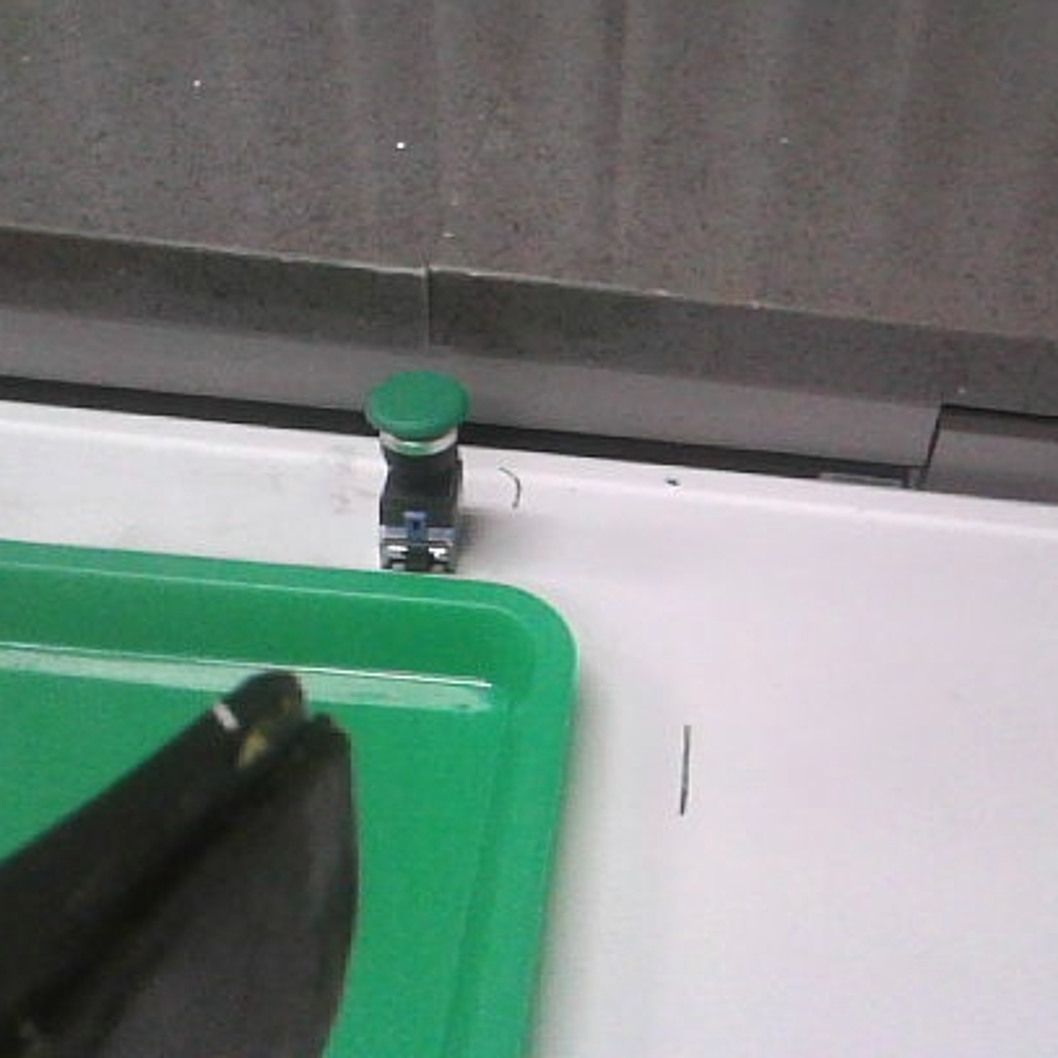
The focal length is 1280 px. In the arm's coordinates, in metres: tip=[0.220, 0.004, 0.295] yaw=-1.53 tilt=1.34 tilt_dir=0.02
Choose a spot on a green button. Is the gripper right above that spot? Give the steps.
Green button: pixel (419, 406)
Spot straight below the gripper: below the image
Offset right in the image ≈ -0.098 m
Offset up in the image ≈ 0.321 m
Image right, in the arm's axes = (cos(yaw), sin(yaw)) = (cos(-1.53), sin(-1.53)) = (0.041, -0.999)
Image up, in the arm's axes = (-sin(yaw), cos(yaw)) = (0.999, 0.041)
Move = offset right · image right + offset up · image up = -0.098 · (0.041, -0.999) + 0.321 · (0.999, 0.041) = (0.317, 0.111) m
Target = tip + move = (0.220, 0.004) + (0.317, 0.111) = (0.537, 0.115) m
Length of the move = √(0.317² + 0.111²) = 0.336 m
Lined up (within 0.02 m)? 0.336 ≥ 0.02, so no
